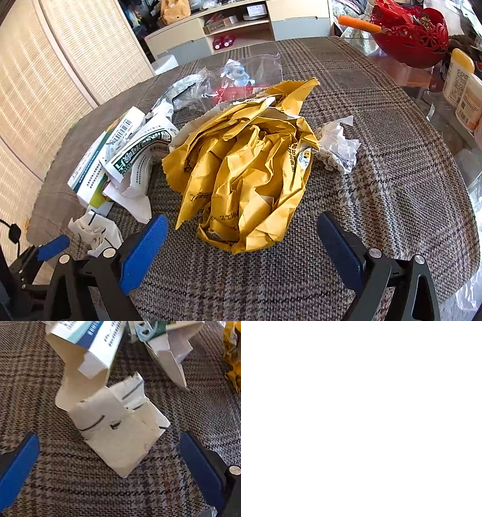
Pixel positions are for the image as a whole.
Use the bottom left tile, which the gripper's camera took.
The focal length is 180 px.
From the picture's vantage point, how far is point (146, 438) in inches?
5.30

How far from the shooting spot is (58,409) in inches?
6.05

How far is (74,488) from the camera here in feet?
0.420

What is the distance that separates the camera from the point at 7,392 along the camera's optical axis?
0.502 feet

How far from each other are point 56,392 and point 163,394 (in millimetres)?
103

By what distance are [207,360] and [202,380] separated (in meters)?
0.037

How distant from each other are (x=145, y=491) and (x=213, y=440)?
0.080 m

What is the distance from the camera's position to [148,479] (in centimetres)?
13.8

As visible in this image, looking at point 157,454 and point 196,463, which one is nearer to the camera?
point 196,463

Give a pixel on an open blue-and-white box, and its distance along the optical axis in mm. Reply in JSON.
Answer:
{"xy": [96, 326], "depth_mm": 126}

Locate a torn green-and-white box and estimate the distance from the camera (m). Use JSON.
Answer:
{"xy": [175, 335], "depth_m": 0.134}

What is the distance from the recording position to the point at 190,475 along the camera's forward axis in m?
0.141

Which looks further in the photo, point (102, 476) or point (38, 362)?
point (38, 362)

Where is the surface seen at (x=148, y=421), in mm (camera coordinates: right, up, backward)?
(21, -2, -140)

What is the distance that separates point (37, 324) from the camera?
0.643 ft

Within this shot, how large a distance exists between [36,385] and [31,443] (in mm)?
83

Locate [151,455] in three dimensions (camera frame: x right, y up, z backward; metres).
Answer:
(0.026, -0.031, -0.146)

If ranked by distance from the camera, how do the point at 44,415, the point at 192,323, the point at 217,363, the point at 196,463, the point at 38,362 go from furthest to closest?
the point at 217,363 → the point at 38,362 → the point at 44,415 → the point at 192,323 → the point at 196,463

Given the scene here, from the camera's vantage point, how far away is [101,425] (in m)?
0.127

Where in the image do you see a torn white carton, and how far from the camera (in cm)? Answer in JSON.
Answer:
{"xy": [119, 426], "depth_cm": 13.6}
